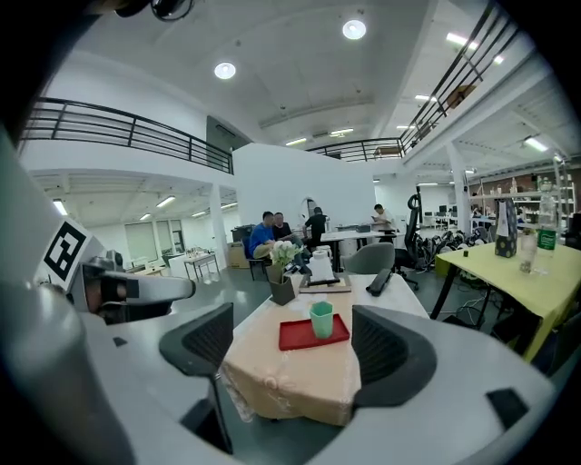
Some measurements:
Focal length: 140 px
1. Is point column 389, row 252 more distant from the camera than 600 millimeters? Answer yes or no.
yes
